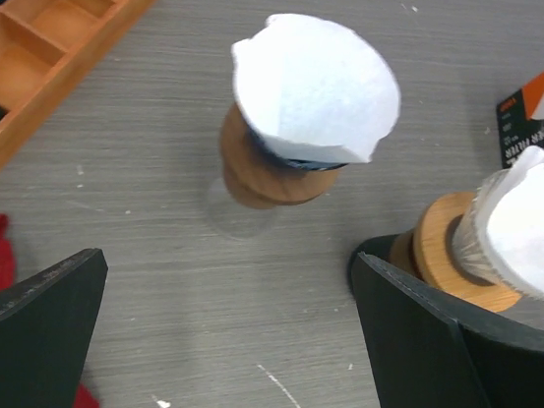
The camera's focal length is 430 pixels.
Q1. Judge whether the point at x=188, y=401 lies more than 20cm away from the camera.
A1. Yes

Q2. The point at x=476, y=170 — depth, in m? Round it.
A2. About 0.58m from the camera.

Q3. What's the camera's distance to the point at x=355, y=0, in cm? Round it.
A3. I'd say 63cm.

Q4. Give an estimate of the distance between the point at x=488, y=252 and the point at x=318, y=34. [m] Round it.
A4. Roughly 0.18m.

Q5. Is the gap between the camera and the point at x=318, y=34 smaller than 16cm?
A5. No

